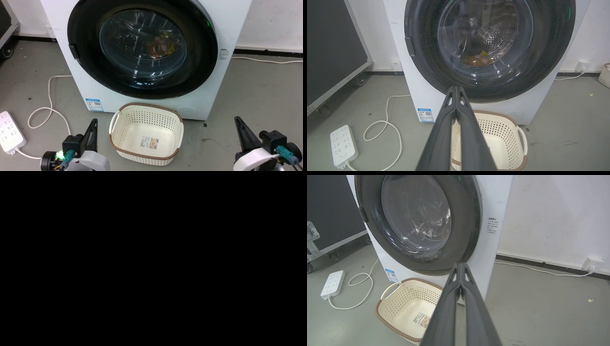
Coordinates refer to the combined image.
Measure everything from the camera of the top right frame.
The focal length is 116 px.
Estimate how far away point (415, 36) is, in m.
0.359
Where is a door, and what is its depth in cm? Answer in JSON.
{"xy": [546, 62], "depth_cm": 36.6}
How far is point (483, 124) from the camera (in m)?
0.587
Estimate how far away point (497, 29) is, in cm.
39.1
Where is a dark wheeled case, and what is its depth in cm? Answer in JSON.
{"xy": [333, 47], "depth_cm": 72.1}
